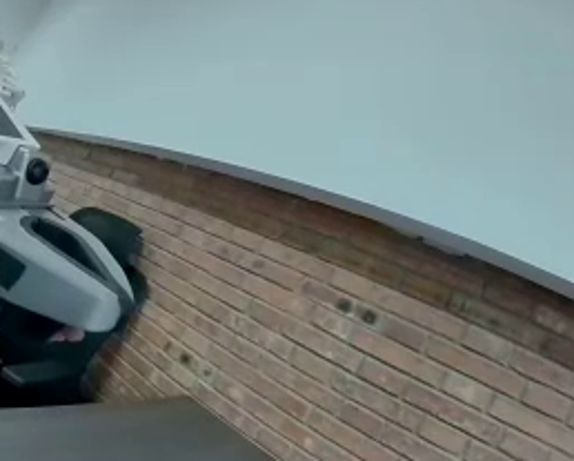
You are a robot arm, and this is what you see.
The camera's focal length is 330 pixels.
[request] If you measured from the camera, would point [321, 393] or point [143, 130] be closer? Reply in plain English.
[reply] Point [321, 393] is closest.
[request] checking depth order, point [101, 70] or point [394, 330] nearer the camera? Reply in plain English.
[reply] Point [394, 330] sits closer.
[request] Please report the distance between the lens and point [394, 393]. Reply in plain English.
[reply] I'd say 27.1 in.
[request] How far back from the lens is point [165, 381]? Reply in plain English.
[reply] 37.8 in or so.
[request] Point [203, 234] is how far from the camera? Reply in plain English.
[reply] It's roughly 43.0 in from the lens.
